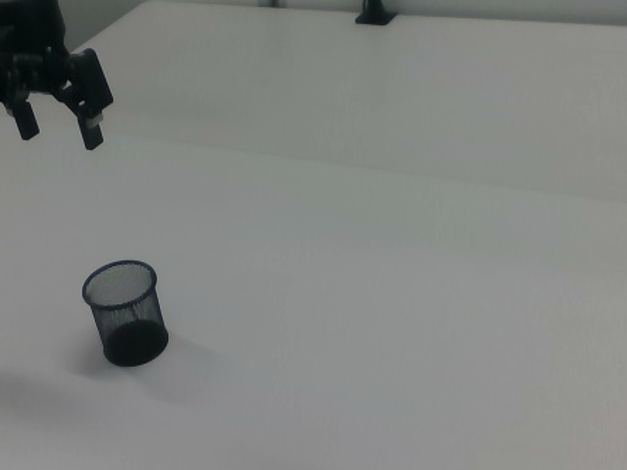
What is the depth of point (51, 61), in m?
0.84
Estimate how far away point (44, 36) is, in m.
0.82
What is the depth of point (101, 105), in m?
0.85
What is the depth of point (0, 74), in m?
0.90
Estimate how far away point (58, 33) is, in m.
0.83
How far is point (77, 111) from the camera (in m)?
0.85
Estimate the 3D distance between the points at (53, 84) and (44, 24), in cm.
6.0
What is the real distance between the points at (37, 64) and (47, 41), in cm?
3.4
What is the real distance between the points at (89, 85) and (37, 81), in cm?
5.8
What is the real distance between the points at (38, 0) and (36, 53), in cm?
5.6
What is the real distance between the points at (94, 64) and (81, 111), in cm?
4.9
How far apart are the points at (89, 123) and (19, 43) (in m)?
0.10
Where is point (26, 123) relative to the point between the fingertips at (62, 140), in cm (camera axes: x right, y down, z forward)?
-4.2, -1.9, 1.1
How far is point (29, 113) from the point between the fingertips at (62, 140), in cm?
5.1
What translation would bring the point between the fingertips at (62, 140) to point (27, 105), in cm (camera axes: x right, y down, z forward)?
-4.0, -3.9, 0.9
